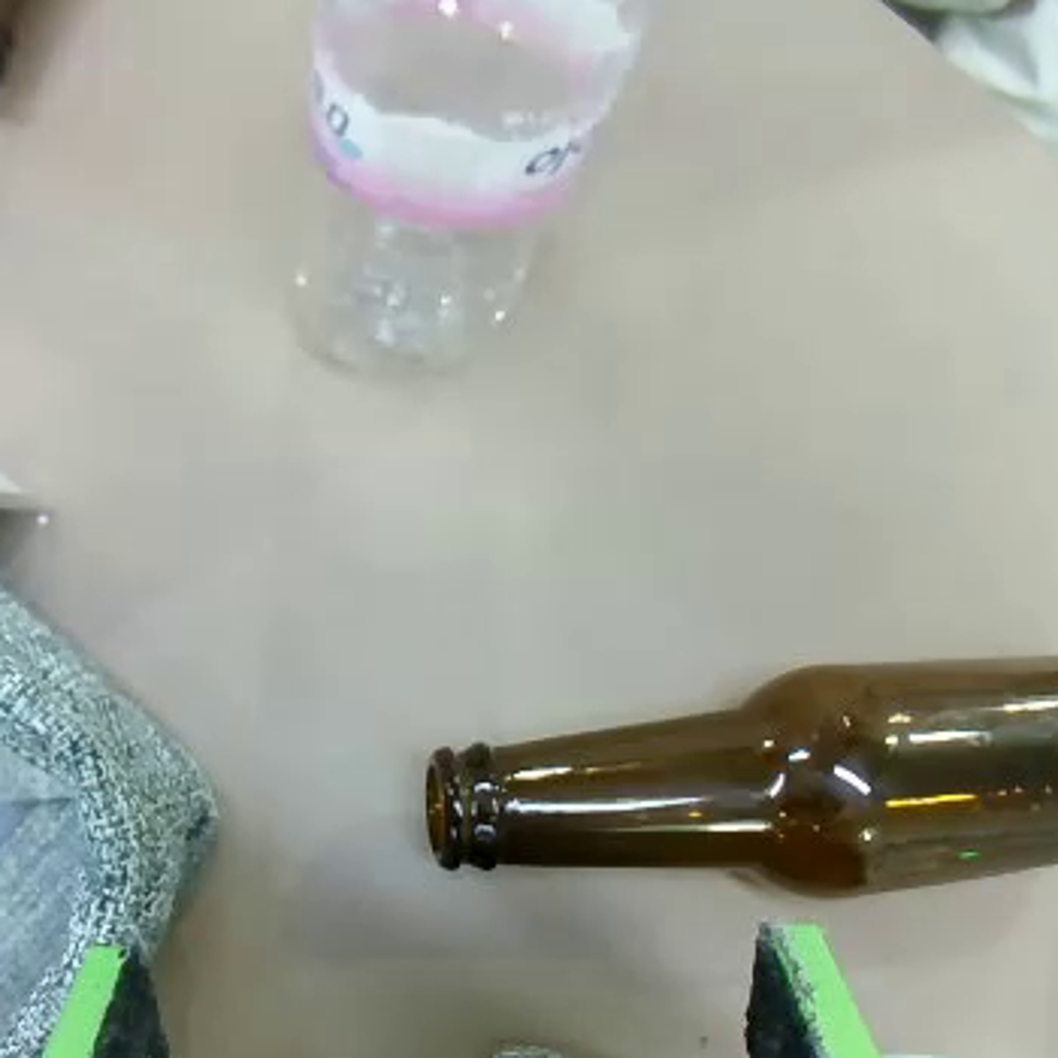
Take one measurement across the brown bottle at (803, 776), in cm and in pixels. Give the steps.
Actual size ≈ 4.9 cm
Edge pixels: (800, 673), (808, 890)
Size in the image = √((808 - 800)² + (890 - 673)²) = 217 px
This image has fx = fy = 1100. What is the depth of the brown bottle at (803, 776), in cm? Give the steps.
Distance from the camera = focal length × actual size / size in the image = 1100 × 4.9 / 217 = 24.8 cm
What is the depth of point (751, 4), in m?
0.307
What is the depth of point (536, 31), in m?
0.151
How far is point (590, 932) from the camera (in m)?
0.260
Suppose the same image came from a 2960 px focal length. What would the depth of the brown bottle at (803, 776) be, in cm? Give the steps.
Distance from the camera = focal length × actual size / size in the image = 2960 × 4.9 / 217 = 66.8 cm
